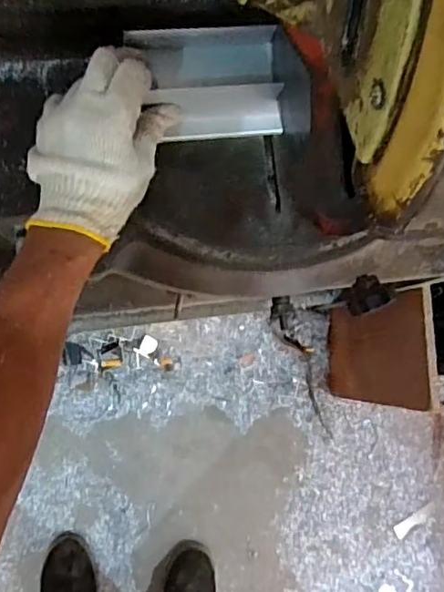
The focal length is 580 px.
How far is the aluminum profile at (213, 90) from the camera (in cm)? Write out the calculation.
Edge pixels: (122, 38), (272, 38)
True size ≈ 12.4 cm
Apparent size = 272 - 122 = 150 px
Distance = focal length * true size / apparent size = 580 * 12.4 / 150 = 47.9 cm
